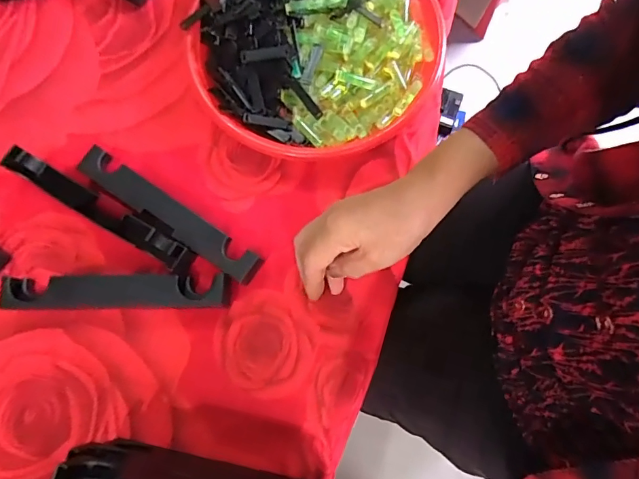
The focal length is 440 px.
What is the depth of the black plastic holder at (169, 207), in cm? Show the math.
Edges: (82, 157), (255, 273)
True size ≈ 19.5 cm
Size in the image = √((255 − 82)² + (273 − 157)²) = 208 px
Depth = focal length × true size / size in the image = 440 × 19.5 / 208 = 41.2 cm
